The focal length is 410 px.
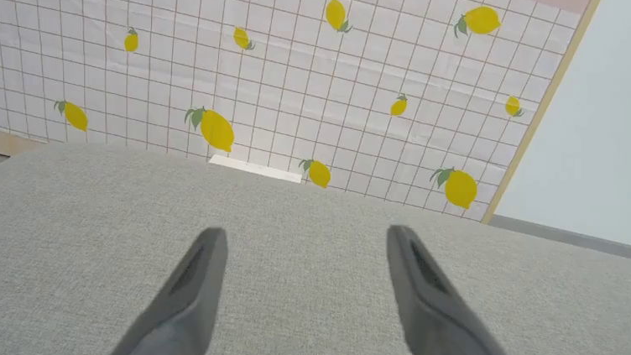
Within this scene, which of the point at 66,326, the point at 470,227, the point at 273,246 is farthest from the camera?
the point at 470,227

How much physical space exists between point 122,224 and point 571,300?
1.272 ft

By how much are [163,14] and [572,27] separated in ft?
2.671

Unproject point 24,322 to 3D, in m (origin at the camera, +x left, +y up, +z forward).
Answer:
(0.169, -0.084, 0.220)

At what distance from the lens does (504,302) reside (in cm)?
33.9

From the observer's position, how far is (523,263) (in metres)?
0.411

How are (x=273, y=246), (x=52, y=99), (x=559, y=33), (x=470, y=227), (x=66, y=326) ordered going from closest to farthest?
(x=66, y=326), (x=273, y=246), (x=470, y=227), (x=559, y=33), (x=52, y=99)

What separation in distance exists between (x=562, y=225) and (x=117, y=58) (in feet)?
4.145

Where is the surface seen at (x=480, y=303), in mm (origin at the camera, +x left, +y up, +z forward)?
(-131, -100, 330)

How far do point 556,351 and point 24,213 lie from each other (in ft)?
1.375

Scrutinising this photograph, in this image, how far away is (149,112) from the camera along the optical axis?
0.950 metres

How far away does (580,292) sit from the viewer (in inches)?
15.05

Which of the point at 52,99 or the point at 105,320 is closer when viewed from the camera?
the point at 105,320

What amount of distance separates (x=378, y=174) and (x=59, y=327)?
827 mm

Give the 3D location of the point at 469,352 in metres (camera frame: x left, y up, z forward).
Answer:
(-0.032, -0.036, 0.085)

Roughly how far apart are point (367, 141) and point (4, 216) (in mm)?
755

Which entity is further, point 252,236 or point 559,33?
point 559,33

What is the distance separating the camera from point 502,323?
314mm

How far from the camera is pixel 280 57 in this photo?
0.889 meters

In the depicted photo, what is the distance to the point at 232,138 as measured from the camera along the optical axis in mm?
969

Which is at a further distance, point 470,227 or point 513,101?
point 513,101

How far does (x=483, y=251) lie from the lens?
415 millimetres

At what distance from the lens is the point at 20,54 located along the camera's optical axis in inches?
35.23
